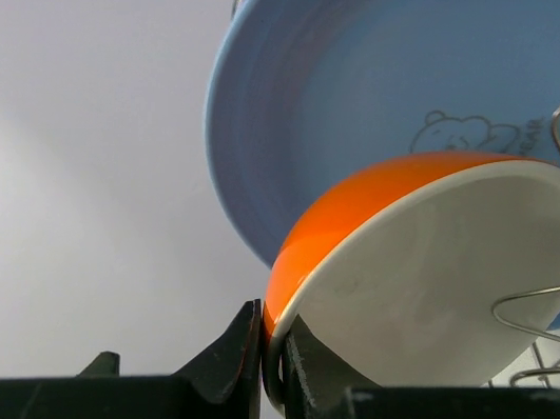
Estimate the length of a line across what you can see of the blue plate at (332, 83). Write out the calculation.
Actual size ≈ 12.3 cm
Opposite edges: (206, 128), (548, 128)
Size in pixels = 548 - 206 = 342 px
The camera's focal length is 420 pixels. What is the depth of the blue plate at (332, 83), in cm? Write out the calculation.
Depth = focal length × actual size / size in pixels = 420 × 12.3 / 342 = 15.1 cm
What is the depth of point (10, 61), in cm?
45.3
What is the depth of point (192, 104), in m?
0.456
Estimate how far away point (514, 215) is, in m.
0.142
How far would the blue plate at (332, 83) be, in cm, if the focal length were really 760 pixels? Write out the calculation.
Depth = focal length × actual size / size in pixels = 760 × 12.3 / 342 = 27.3 cm
